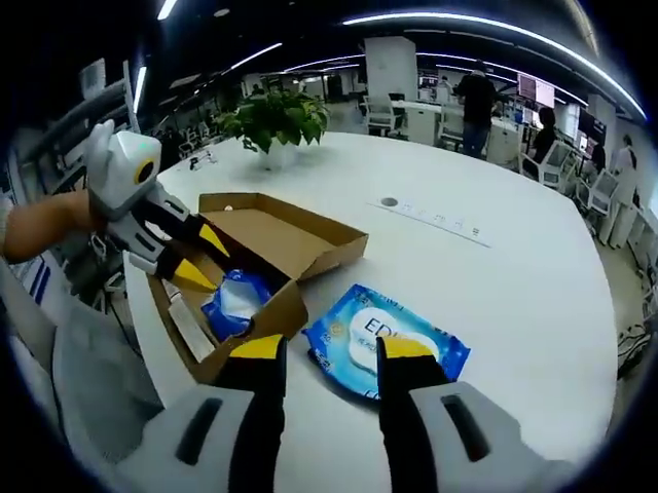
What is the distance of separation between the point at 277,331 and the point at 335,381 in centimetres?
8.8

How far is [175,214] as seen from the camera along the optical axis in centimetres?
19.2

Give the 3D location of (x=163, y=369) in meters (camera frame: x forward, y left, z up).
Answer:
(0.214, 0.254, -0.195)

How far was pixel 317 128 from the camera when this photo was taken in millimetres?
638

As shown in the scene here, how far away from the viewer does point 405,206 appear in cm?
47.1

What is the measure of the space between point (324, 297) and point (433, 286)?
167 millimetres

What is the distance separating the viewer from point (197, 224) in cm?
21.3

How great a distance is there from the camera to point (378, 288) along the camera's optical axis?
1.024 feet

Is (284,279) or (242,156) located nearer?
(284,279)

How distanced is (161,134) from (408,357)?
6.75 meters

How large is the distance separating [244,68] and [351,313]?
712.2 centimetres

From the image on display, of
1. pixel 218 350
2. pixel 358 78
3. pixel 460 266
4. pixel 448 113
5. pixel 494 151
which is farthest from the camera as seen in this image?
pixel 358 78

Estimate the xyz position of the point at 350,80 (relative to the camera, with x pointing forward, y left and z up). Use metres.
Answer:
(4.522, -0.537, 4.282)

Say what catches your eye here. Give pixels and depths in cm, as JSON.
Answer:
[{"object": "people", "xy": [478, 98], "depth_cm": 158.5}, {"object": "wipes packet", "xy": [387, 330], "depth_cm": 22.4}]

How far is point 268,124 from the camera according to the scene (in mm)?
589

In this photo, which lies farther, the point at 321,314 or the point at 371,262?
the point at 371,262

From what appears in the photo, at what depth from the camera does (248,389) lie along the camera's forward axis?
0.06 m

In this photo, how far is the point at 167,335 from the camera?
0.863 feet
